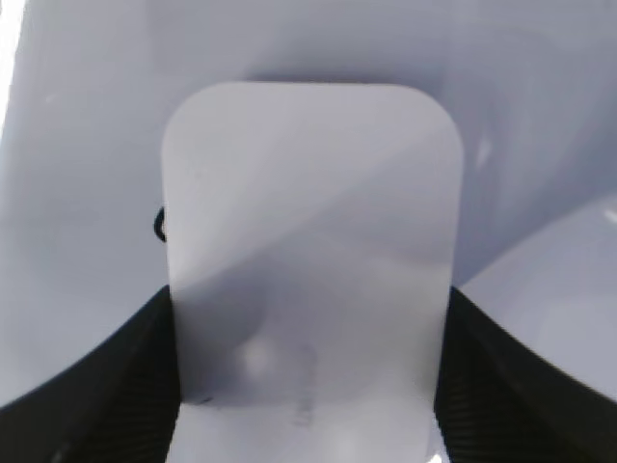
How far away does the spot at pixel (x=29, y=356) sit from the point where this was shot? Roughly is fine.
~6 inches

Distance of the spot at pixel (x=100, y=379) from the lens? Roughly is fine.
~3 inches

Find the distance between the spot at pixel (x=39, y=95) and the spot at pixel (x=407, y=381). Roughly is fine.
~5 inches

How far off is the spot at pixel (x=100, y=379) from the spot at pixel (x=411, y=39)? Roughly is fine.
~4 inches

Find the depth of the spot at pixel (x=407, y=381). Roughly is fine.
~4 inches

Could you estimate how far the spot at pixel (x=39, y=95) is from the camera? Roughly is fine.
~5 inches

